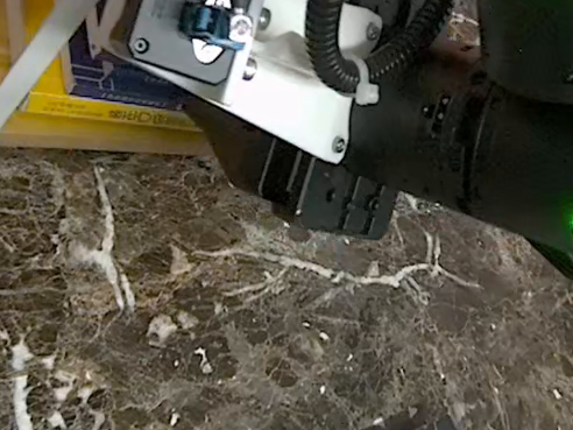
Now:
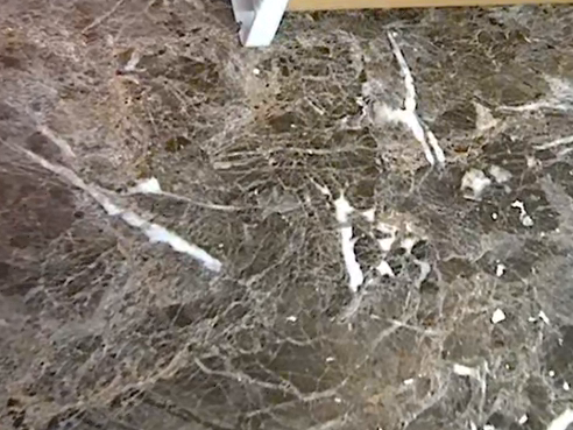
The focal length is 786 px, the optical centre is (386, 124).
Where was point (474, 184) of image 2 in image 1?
[160, 330]
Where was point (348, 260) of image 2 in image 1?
[19, 411]
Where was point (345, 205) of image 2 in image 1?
[23, 351]
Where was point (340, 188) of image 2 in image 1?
[21, 332]
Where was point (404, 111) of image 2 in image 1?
[100, 251]
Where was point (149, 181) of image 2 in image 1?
out of view
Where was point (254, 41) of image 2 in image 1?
out of view
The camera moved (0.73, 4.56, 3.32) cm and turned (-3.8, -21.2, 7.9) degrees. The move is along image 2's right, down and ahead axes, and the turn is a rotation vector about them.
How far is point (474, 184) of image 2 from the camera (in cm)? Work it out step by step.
Match in image 1: (160, 330)
Lens distortion: small, but non-square pixels can throw off triangulation
Estimated depth ≈ 36.2 cm
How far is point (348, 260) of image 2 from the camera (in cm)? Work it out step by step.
Match in image 1: (19, 411)
Lens distortion: small, but non-square pixels can throw off triangulation
Estimated depth ≈ 32.1 cm
